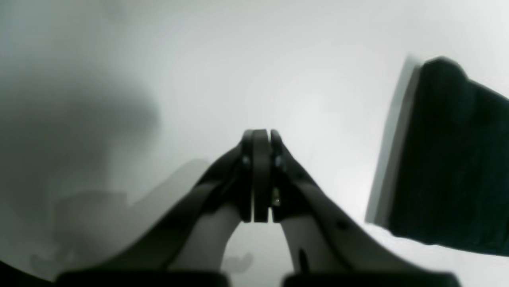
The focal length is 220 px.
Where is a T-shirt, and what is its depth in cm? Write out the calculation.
Pixel: (449, 159)
Edges: (447, 246), (475, 83)
Size in the image = sqrt((475 - 447)^2 + (246 - 83)^2) = 165 px
Actual size: about 17.3 cm
Depth = focal length * actual size / size in the image = 220 * 17.3 / 165 = 23.1 cm
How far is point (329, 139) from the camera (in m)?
0.21
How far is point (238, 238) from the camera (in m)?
0.19
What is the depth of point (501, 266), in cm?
23.8
